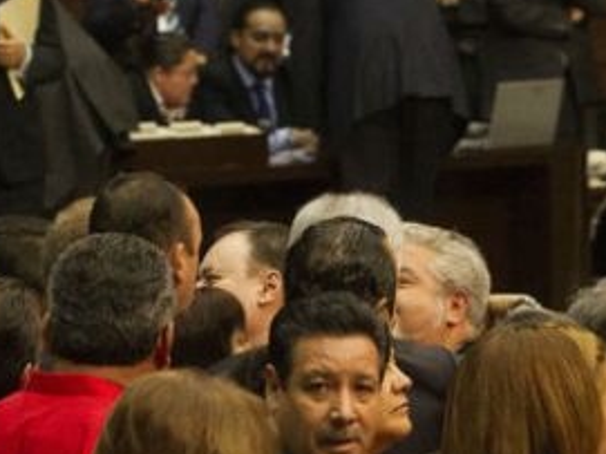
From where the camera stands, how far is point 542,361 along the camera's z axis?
628 cm

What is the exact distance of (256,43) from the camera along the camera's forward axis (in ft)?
56.5

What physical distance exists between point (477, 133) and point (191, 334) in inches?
360

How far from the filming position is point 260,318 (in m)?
9.38

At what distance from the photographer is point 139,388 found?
5.67m

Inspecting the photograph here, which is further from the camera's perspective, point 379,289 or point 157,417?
point 379,289

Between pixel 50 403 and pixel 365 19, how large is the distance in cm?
910

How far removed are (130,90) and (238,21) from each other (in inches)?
44.5

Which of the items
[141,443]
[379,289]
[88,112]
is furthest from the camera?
[88,112]

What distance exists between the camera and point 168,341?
7.76 meters

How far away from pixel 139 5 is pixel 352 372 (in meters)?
10.3

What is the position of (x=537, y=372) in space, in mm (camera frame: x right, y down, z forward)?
(269, 167, 6270)

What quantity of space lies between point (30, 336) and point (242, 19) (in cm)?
970

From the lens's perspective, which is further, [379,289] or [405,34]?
[405,34]

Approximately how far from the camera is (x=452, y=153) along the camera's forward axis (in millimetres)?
17191

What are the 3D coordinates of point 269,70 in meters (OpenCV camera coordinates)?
(-0.11, -0.50, 17.36)

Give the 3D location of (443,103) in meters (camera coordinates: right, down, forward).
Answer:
(0.43, -0.37, 16.60)

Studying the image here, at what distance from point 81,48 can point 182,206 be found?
696cm

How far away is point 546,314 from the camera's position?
7.51m

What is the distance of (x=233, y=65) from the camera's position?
689 inches

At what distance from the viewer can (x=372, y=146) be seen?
16419mm

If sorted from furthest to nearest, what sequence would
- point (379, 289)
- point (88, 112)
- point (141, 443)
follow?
point (88, 112)
point (379, 289)
point (141, 443)

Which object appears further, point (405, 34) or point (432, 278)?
point (405, 34)
